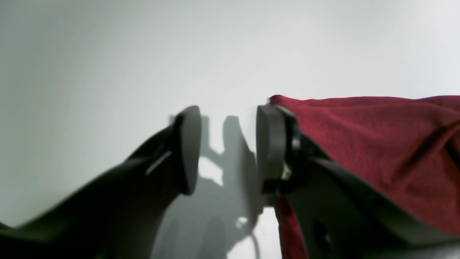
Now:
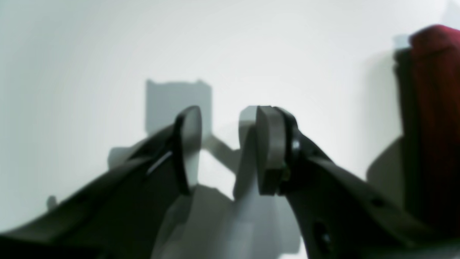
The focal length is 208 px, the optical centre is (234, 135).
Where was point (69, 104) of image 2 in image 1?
[98, 108]
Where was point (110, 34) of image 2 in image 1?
[128, 72]
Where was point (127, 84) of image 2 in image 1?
[133, 101]
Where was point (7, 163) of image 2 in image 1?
[55, 138]
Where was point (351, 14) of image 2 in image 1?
[267, 75]
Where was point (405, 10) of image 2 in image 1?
[298, 76]
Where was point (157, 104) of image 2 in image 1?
[149, 113]
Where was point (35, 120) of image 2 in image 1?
[76, 115]
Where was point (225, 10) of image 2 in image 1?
[195, 65]
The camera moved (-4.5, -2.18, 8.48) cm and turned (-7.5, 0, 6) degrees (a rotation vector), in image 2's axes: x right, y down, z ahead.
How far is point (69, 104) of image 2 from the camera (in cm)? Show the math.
Same point in image 1: (98, 108)
Lens distortion: small
Without the rotation = (98, 108) rotated by (7.5, 0, -6) degrees = (92, 95)
Parallax in x = 92 − 69 = 23 px
Pixels from centre = 92 − 234 = -142 px
Depth = (focal length × move right − pixels from centre × move ahead) / parallax = (208 × (-4.5) − (-142) × 8.48) / 23 = (-936 − (-1204.16)) / 23 = 268.16 / 23 = 11.7 cm
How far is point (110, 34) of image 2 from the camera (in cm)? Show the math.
Same point in image 1: (128, 72)
Lens distortion: small
Without the rotation = (128, 72) rotated by (7.5, 0, -6) degrees = (115, 53)
Parallax in y = 53 − 34 = 19 px
Pixels from centre = 53 − 135 = -82 px
Depth = (focal length × move down − pixels from centre × move ahead) / parallax = (208 × (-2.18) − (-82) × 8.48) / 19 = (-453.44 − (-695.36)) / 19 = 241.92 / 19 = 12.7 cm
